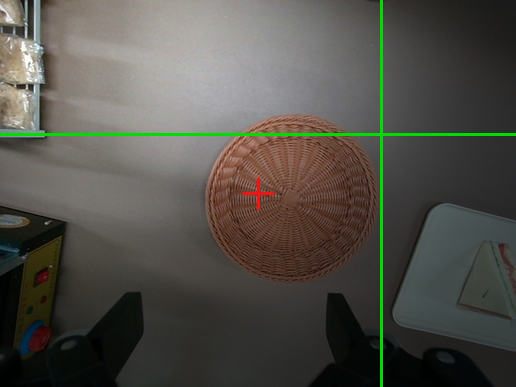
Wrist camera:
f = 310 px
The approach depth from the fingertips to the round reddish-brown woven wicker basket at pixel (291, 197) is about 40.7 cm.
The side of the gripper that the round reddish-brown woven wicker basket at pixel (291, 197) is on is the right.
